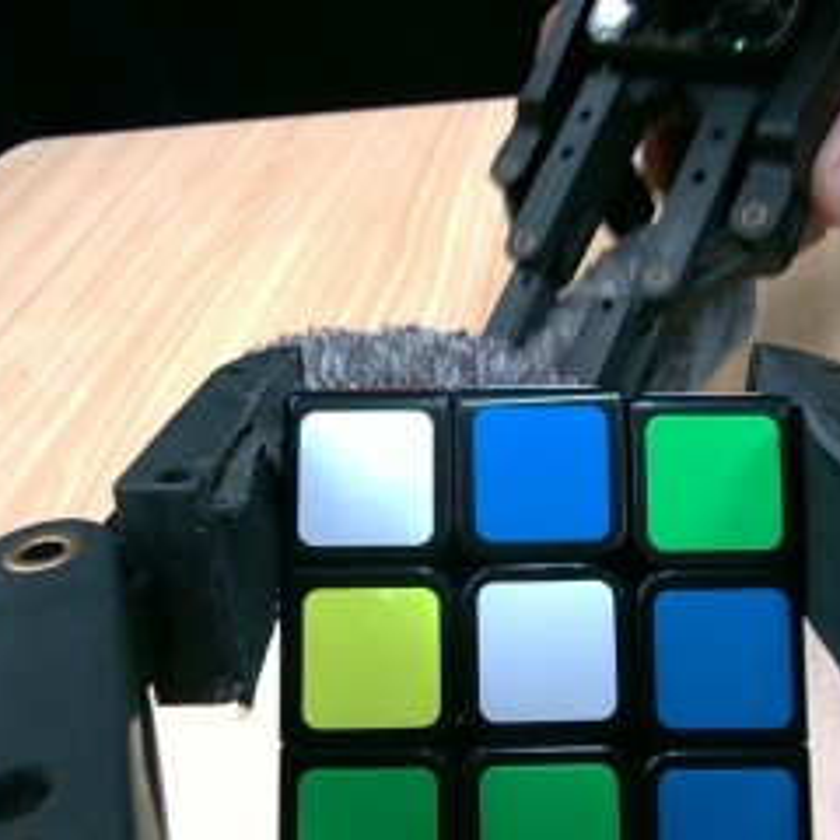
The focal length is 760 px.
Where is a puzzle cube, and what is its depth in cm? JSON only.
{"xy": [540, 614], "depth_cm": 8.4}
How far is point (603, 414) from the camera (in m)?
0.09
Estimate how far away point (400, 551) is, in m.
0.09
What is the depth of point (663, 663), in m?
0.08
